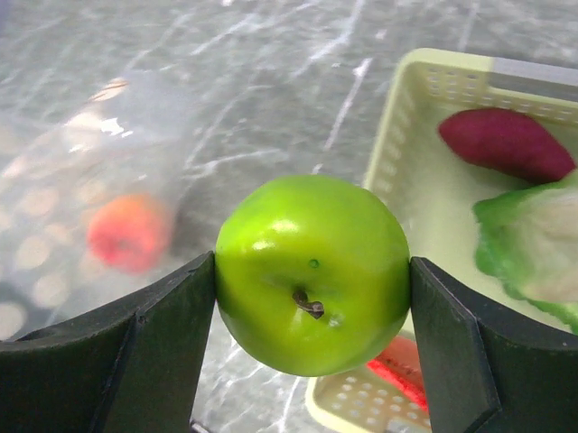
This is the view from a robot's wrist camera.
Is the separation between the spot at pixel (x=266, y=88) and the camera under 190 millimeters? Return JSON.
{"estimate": false}
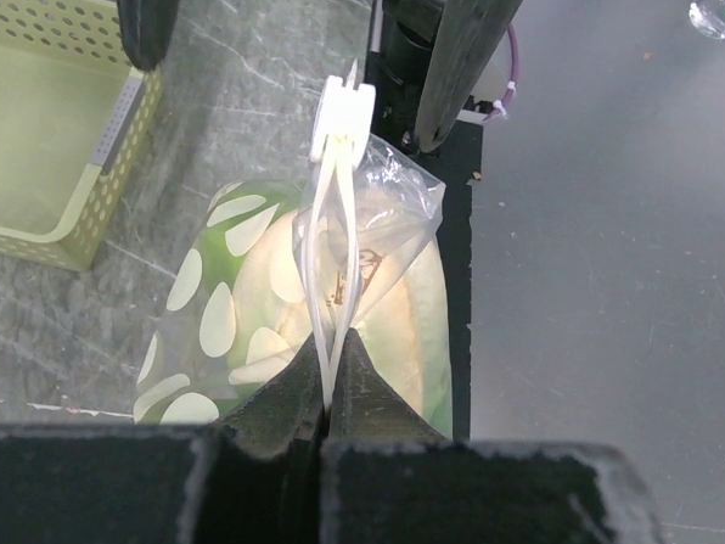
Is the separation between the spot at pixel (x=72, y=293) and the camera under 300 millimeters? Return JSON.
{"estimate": false}
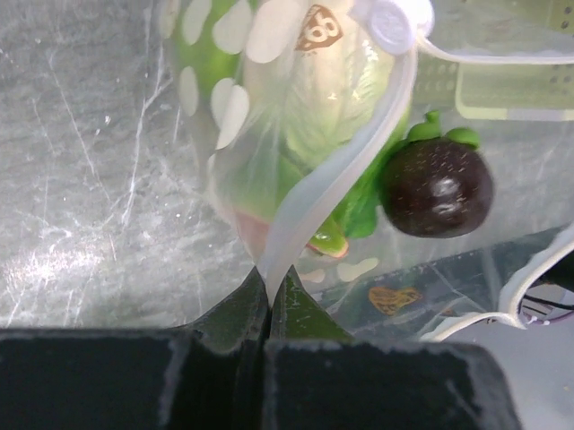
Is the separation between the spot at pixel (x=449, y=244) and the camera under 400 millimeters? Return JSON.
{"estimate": false}
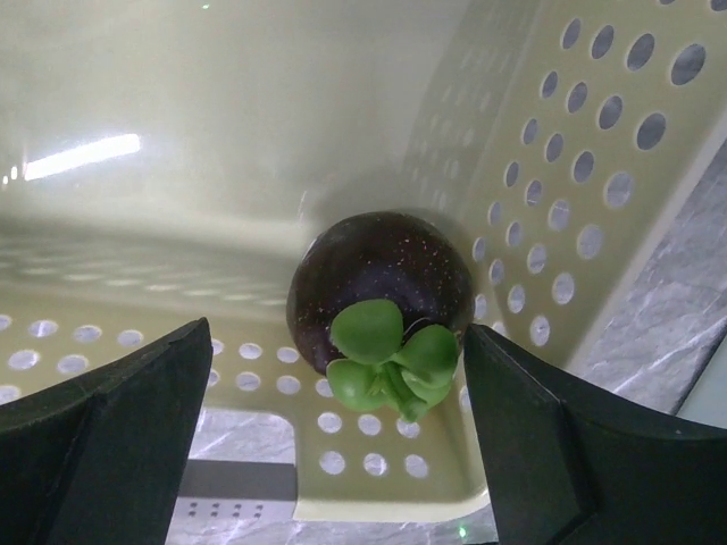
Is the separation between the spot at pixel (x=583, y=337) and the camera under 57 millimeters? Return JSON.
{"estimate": false}
